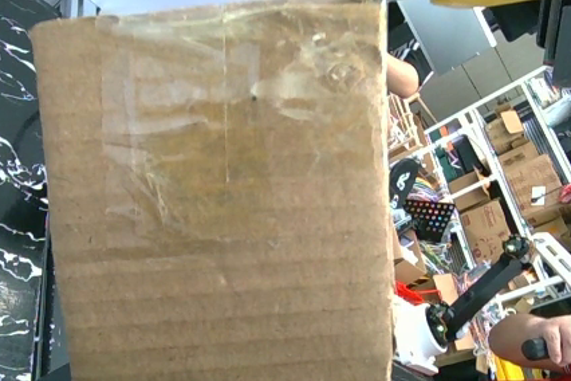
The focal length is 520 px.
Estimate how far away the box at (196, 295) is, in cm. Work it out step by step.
Real size ≈ 5.2 cm
Opposite edges: (64, 308), (392, 276)
Size in the image = √((392 - 64)² + (308 - 276)²) = 330 px
Distance from the camera = focal length × real size / size in the image = 520 × 5.2 / 330 = 8.2 cm
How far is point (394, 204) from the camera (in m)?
3.280
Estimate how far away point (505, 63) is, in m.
4.118
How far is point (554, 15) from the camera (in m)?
0.146
